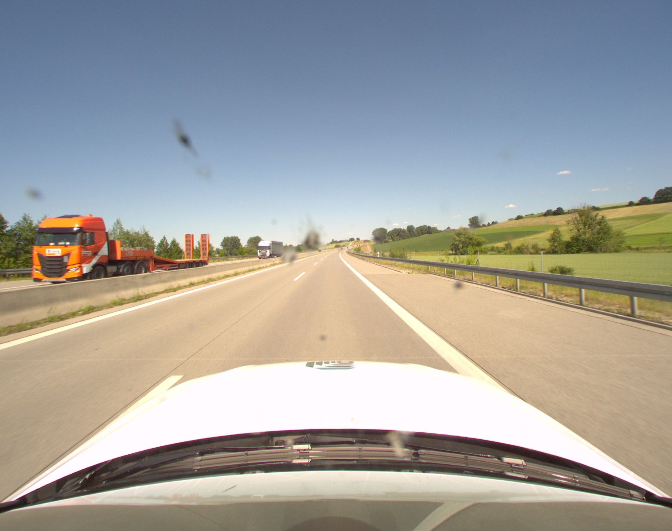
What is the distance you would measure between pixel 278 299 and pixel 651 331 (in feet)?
27.9

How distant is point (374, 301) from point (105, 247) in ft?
54.7

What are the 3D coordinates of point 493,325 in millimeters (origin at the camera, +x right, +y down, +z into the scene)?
(3087, 1160, 6043)

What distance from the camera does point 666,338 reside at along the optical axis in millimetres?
5169

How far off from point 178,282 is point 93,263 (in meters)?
7.82

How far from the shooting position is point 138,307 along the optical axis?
329 inches

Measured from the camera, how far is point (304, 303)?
28.8 feet

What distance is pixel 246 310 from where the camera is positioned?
7803mm

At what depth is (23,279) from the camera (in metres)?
19.8

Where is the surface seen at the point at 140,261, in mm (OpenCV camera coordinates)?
(-15455, -300, 22889)

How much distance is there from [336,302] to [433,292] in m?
4.05

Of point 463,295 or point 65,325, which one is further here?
point 463,295

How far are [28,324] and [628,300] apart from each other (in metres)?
13.0

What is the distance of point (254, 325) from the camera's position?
6.22 metres

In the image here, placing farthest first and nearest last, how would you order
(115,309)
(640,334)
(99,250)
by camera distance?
(99,250)
(115,309)
(640,334)

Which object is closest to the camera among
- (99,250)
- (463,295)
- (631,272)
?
(463,295)

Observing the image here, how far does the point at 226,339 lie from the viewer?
208 inches

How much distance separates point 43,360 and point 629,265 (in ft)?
352

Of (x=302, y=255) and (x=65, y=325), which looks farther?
(x=302, y=255)

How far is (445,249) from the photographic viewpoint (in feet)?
105

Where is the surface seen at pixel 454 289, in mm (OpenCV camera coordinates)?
(4426, 880, 11365)

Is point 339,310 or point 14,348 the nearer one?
point 14,348

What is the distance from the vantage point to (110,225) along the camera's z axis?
56.9ft
